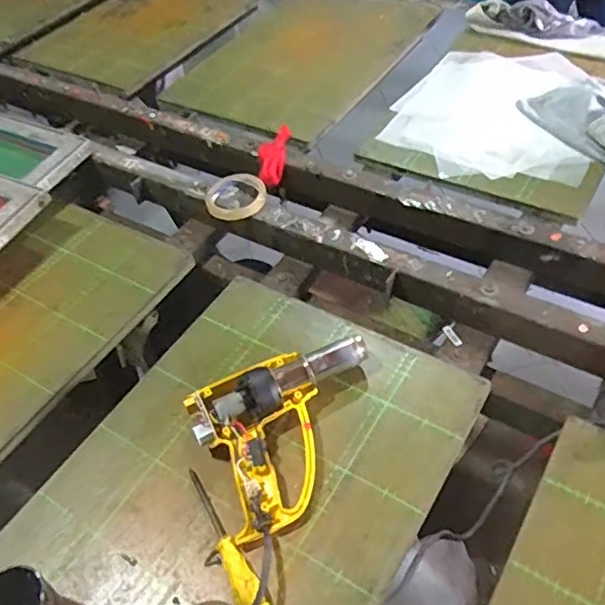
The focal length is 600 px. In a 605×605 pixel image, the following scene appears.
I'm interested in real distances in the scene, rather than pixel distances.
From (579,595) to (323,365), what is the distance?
0.357 metres

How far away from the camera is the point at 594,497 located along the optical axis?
0.639 m

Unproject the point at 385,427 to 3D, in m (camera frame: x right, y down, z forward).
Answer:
(0.100, 0.150, 0.715)

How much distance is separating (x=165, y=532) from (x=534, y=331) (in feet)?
1.674

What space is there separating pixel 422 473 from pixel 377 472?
50 mm

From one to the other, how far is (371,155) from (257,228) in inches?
11.20

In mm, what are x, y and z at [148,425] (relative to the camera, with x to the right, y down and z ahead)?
(-191, 153, 740)

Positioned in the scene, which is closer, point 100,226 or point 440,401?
point 440,401

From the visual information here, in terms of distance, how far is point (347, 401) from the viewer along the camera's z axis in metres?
0.746

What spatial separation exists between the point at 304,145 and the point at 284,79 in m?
0.226

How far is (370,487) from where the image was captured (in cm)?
67.0

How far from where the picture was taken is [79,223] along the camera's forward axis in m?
1.021

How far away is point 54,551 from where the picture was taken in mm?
662

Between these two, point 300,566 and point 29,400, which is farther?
point 29,400

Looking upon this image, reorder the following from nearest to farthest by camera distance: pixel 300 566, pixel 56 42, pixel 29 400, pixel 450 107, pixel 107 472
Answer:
1. pixel 300 566
2. pixel 107 472
3. pixel 29 400
4. pixel 450 107
5. pixel 56 42

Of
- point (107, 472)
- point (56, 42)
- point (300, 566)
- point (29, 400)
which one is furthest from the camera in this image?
point (56, 42)

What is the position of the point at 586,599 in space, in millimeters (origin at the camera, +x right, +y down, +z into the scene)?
(275, 287, 576)

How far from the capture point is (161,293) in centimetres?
90.7

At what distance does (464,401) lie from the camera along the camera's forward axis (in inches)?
28.68

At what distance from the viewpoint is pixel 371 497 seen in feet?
2.185

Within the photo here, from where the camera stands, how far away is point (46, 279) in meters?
0.928

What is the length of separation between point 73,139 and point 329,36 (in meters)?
0.637
